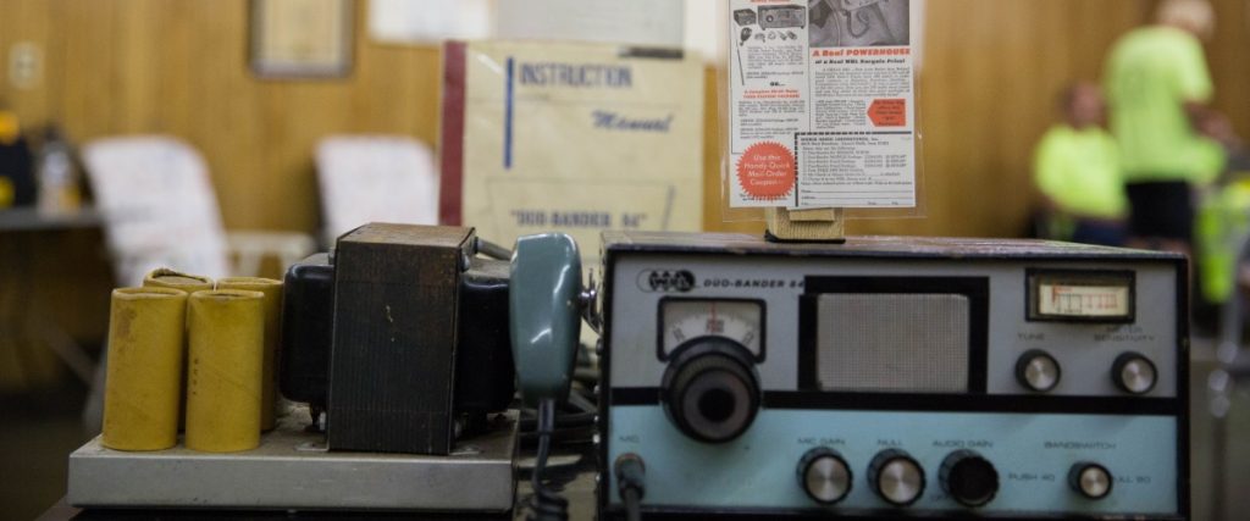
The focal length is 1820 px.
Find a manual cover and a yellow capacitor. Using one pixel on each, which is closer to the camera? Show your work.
Manual cover: at (570, 139), depth ≈ 133.4 cm
Yellow capacitor: at (144, 369), depth ≈ 105.2 cm
Depths: 105.2 < 133.4
Answer: yellow capacitor
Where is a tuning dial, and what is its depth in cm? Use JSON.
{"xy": [712, 389], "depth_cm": 103.2}
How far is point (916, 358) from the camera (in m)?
1.054
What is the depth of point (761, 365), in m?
1.049
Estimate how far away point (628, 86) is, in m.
1.335
